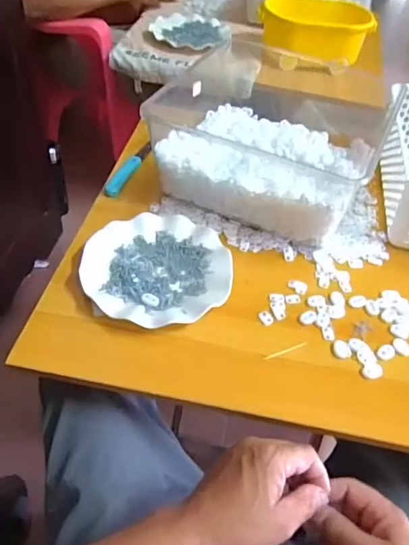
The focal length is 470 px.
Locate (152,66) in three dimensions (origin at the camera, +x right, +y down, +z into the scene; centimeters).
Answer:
(-11.1, -43.9, 101.7)

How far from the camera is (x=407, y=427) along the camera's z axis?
494mm

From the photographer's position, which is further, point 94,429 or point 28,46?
point 28,46

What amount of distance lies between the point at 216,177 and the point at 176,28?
658 mm

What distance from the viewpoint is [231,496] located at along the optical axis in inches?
14.40

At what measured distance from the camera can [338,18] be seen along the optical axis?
3.245 feet

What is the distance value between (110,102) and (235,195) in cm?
79.6

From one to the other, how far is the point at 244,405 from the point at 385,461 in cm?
23.4

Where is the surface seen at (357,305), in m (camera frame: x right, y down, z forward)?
(0.193, 0.042, 0.597)

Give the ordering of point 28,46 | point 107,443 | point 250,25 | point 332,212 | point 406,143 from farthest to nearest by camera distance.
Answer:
point 250,25 → point 28,46 → point 406,143 → point 332,212 → point 107,443

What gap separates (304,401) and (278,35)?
831 mm

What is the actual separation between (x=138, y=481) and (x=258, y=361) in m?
0.182

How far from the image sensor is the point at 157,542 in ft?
1.145

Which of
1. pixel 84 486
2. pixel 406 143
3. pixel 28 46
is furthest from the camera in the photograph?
pixel 28 46

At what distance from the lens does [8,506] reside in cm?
77.5

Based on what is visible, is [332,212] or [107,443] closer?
[107,443]

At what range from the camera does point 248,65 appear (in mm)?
1048

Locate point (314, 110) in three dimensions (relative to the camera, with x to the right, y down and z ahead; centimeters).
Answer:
(36.3, -53.4, 157.3)

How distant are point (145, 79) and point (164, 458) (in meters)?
0.806

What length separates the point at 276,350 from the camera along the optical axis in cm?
54.3

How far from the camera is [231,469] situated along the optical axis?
1.249 ft

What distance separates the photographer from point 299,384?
52.3 cm
